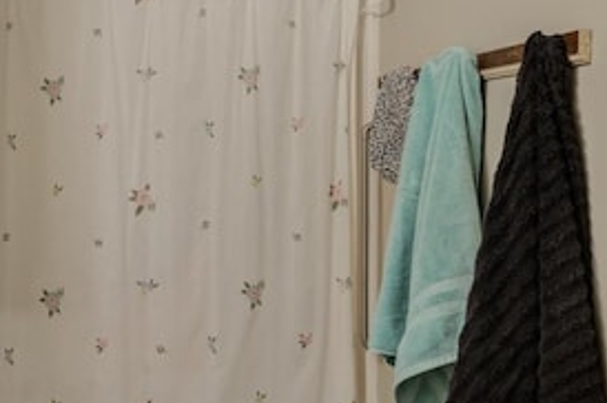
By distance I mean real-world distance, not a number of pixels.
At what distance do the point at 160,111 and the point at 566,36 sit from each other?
116 centimetres

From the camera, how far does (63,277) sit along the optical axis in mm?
1972

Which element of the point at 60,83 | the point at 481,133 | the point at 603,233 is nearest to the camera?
the point at 603,233

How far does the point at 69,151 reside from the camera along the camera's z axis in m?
1.95

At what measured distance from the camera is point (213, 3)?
1.97 meters

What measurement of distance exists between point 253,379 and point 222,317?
20 cm

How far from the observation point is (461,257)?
4.30 ft

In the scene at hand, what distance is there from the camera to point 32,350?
6.49ft

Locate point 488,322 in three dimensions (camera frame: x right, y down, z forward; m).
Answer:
(0.26, 0.17, 1.12)

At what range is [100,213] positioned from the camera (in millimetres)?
1975

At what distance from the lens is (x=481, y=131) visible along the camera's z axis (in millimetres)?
1401

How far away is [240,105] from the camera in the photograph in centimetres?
201

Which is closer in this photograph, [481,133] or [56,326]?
[481,133]

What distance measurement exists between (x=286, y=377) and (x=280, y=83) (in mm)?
841

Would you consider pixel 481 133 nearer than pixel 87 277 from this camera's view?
Yes

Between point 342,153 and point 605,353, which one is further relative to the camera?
point 342,153

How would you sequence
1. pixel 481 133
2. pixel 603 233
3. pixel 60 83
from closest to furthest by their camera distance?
pixel 603 233 < pixel 481 133 < pixel 60 83

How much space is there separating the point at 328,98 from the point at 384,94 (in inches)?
14.5

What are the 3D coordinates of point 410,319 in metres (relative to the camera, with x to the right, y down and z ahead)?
(0.18, 0.21, 1.35)

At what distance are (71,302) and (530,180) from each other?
135cm

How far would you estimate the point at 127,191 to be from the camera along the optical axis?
198 centimetres

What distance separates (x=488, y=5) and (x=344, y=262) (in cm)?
90

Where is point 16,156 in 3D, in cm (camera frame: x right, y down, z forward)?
(-82, -13, 192)
